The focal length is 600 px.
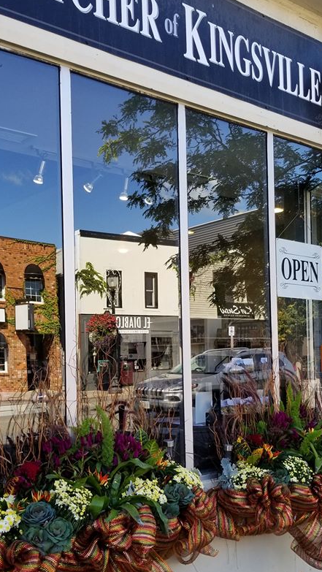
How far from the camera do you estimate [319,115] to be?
4833 mm

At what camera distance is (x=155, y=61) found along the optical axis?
3737mm

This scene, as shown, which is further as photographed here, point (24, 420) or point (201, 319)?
point (201, 319)

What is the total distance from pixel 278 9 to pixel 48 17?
2.08 m

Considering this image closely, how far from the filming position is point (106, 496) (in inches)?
111

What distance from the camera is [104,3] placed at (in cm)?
349

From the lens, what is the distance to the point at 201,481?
348 centimetres

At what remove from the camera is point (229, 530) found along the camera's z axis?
3.51 meters

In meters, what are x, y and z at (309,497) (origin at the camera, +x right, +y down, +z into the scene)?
(0.88, 1.25, 3.59)

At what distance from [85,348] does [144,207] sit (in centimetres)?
187

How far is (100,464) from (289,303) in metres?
2.24

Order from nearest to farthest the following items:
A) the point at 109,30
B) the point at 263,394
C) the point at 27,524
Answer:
the point at 27,524, the point at 109,30, the point at 263,394

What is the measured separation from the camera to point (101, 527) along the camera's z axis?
2674 millimetres

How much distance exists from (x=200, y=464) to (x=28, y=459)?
4.17 feet

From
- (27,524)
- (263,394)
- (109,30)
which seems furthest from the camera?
(263,394)

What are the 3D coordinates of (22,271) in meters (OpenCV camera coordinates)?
(-0.92, -0.10, 4.01)

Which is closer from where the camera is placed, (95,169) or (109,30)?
(109,30)

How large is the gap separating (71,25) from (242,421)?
262 cm

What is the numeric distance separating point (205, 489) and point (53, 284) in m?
1.56

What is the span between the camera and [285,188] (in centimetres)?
485

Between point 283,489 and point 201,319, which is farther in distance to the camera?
point 201,319

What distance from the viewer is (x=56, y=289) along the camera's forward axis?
3.52 meters

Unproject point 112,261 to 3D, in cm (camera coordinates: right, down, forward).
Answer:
(-38, -19, 482)
